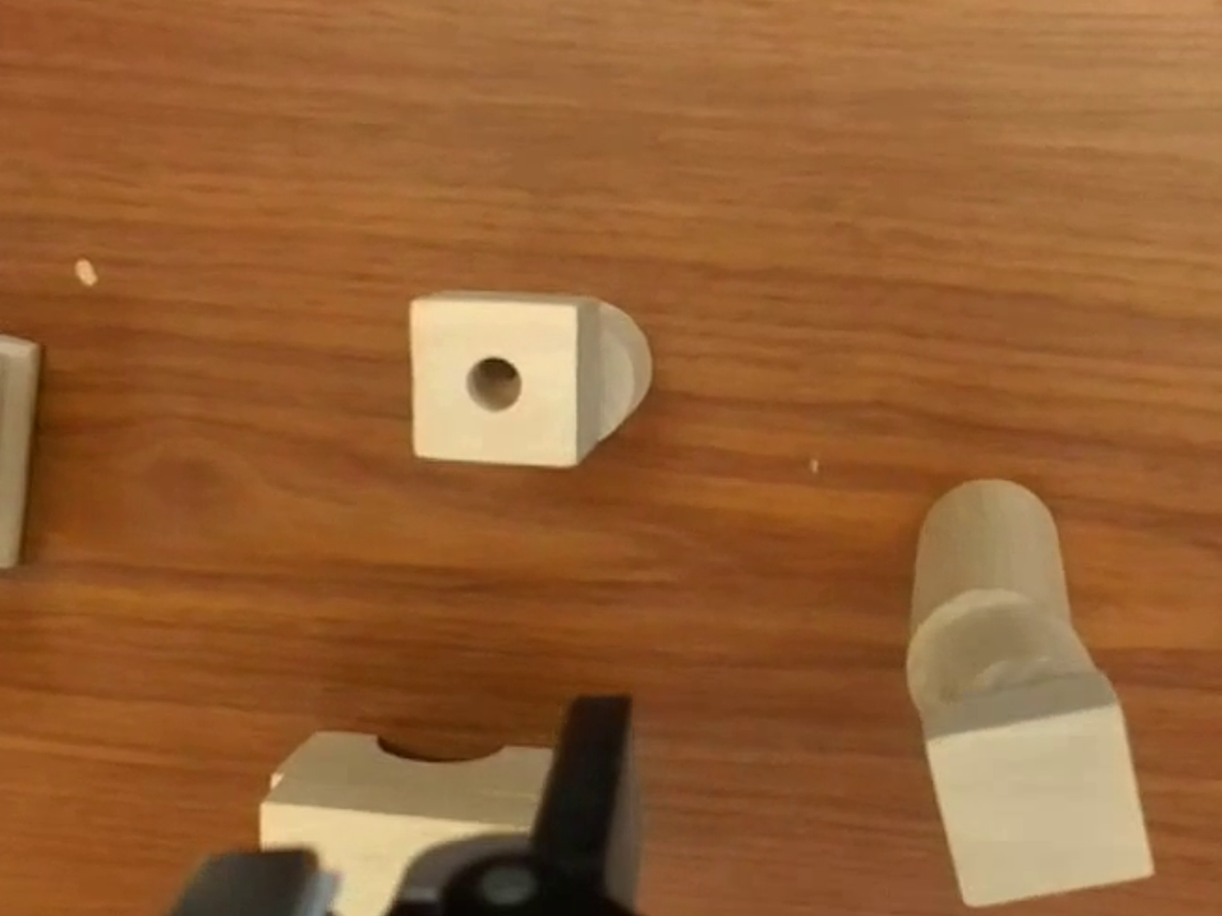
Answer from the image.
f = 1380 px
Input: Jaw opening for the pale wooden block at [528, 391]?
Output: Approx. 1.2 in
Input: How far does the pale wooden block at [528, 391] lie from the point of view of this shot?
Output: Approx. 9.9 in
